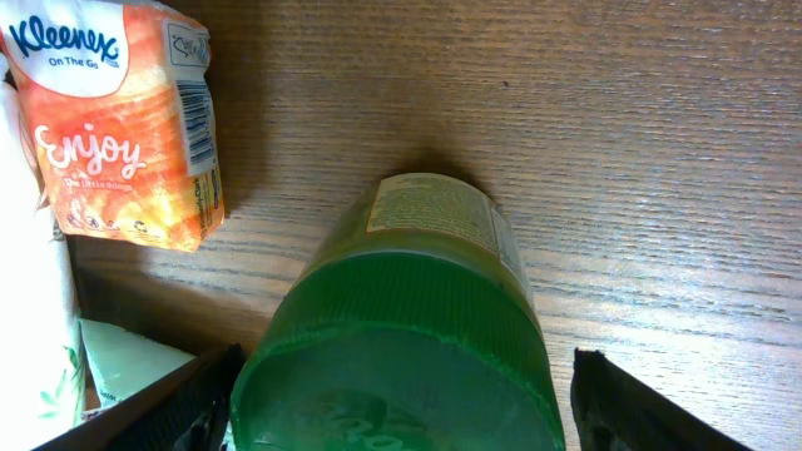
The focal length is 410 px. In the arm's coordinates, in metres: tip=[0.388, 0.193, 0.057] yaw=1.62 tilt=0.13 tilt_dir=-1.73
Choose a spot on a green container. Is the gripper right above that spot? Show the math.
Green container: at (396, 365)
Spot straight below the gripper: (396, 373)
Offset right in the image ≈ 0.002 m
Offset up in the image ≈ 0.021 m
Image right, in the arm's axes = (cos(yaw), sin(yaw)) = (cos(1.62), sin(1.62)) = (-0.049, 0.999)
Image up, in the arm's axes = (-sin(yaw), cos(yaw)) = (-0.999, -0.049)
Move = offset right × image right + offset up × image up = 0.002 × (-0.049, 0.999) + 0.021 × (-0.999, -0.049) = (-0.021, 0.001) m
Target = tip + move = (0.388, 0.193) + (-0.021, 0.001) = (0.367, 0.194) m
Distance to move = √((-0.021)² + 0.001²) = 0.021 m
Lined up (within 0.02 m)? 0.021 ≥ 0.02, so no
